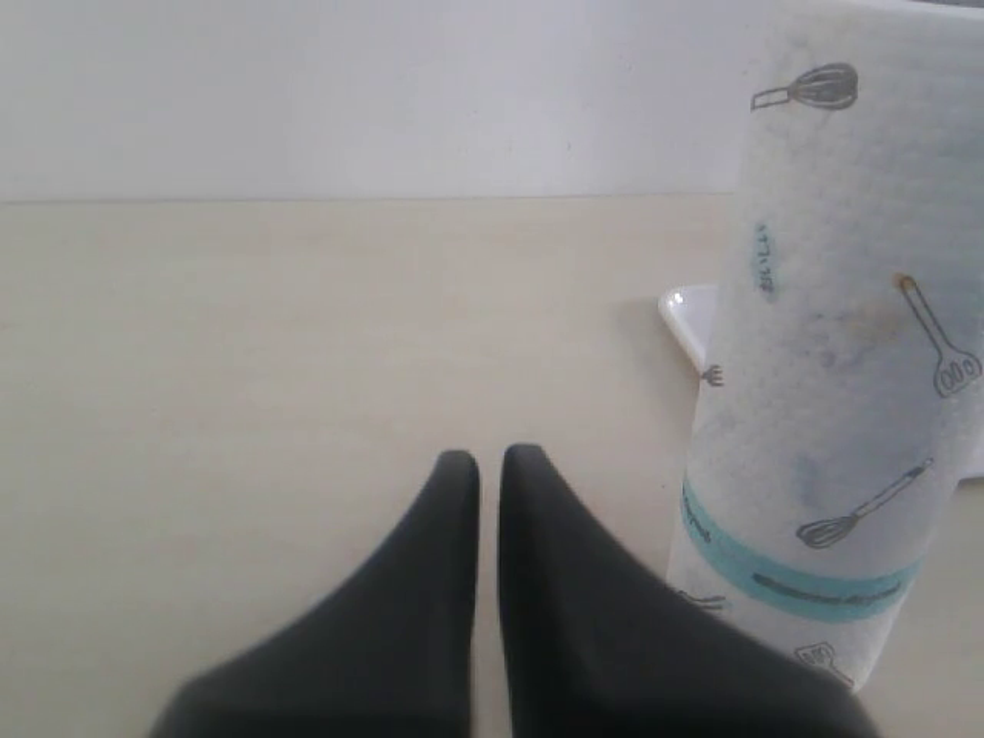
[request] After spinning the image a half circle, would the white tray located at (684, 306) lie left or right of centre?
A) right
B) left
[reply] B
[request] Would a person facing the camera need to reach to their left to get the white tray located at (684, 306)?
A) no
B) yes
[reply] B
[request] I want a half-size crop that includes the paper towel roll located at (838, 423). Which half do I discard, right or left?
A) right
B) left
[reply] B
